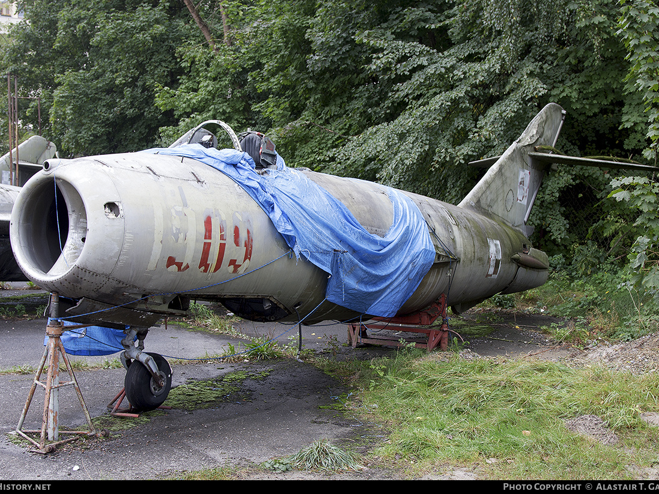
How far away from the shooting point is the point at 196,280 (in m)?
4.52

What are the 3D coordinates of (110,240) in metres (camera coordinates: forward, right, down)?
(4.02, -1.67, -0.05)

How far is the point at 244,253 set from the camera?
15.5 feet

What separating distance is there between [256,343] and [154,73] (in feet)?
54.3

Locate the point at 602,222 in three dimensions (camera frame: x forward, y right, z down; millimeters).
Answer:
(12251, 6465, -569)

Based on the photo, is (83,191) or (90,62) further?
(90,62)

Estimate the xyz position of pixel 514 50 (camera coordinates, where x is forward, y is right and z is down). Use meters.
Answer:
(10.87, 3.88, -4.13)

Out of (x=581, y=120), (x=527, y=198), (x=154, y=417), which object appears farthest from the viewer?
(x=581, y=120)

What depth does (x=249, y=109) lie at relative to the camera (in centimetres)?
1912

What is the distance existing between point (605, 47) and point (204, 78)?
42.6 ft

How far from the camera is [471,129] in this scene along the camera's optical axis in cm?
1171

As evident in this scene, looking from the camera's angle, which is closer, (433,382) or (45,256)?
(45,256)

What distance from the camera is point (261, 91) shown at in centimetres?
1747

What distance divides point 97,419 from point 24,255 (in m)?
1.71

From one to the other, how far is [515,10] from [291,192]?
25.4ft

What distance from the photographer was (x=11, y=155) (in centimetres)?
1248

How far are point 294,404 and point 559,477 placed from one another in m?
2.92

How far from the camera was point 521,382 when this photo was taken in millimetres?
5385

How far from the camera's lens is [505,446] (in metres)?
4.16

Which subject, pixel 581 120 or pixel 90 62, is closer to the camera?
pixel 581 120

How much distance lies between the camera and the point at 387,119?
15.0m

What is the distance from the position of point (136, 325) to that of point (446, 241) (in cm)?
425

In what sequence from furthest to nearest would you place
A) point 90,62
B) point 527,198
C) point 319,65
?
point 90,62
point 319,65
point 527,198
